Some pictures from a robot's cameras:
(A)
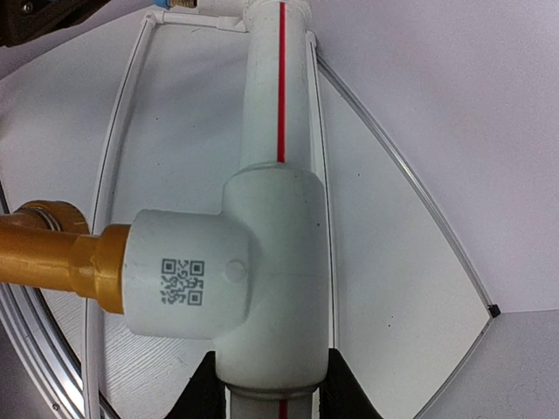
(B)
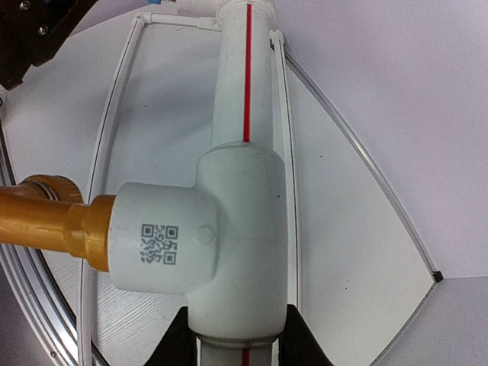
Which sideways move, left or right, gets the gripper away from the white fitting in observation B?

Right

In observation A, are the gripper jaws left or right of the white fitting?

Right

